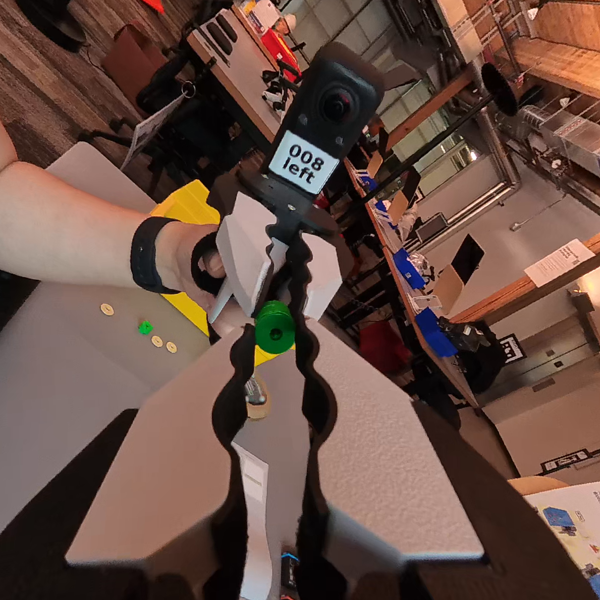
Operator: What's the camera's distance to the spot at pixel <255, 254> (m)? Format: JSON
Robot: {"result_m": 0.183}
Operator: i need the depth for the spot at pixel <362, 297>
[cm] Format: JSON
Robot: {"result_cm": 375.3}
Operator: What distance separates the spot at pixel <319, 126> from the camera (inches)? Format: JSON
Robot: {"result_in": 10.6}
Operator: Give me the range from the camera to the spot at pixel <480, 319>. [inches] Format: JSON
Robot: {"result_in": 143.9}
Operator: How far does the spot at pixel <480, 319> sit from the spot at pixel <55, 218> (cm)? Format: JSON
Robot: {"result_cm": 375.5}
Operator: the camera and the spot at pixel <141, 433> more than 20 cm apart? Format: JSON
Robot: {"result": false}
